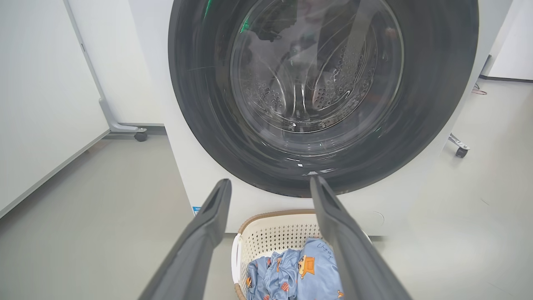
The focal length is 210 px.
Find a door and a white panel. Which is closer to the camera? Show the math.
Door: pixel (200, 103), depth ≈ 37.5 cm
White panel: pixel (41, 103), depth ≈ 73.9 cm
Depths: 37.5 < 73.9
Closer: door
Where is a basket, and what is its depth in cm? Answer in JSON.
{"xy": [270, 233], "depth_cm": 55.1}
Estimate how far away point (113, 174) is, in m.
0.86
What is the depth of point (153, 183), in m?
0.82
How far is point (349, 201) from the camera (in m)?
0.53
